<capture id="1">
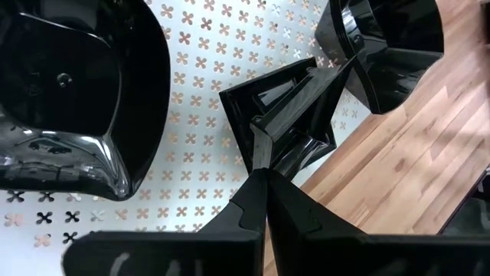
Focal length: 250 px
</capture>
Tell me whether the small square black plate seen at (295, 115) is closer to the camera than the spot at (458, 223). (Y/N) Y
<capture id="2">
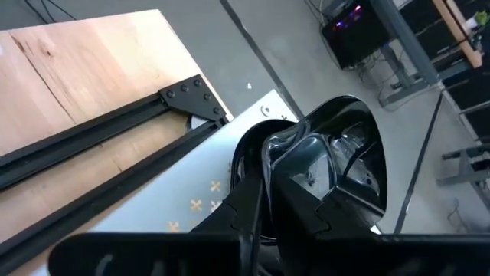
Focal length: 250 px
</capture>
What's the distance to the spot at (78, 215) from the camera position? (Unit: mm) ~200 mm
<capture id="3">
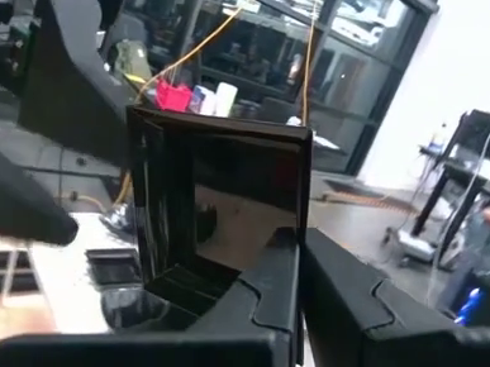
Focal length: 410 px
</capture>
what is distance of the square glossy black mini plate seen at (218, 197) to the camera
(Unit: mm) ~128 mm
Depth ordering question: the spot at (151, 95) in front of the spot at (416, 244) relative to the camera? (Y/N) Y
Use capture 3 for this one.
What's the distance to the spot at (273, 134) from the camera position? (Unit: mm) ~106 mm
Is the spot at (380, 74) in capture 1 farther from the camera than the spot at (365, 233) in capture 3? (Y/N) N
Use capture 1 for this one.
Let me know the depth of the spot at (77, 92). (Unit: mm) ~113 mm
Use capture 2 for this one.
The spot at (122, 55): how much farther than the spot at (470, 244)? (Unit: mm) ~246 mm
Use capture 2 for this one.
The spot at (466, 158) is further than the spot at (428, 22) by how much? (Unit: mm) ~532 mm
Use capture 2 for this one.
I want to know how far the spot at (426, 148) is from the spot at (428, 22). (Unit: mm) ~1434 mm
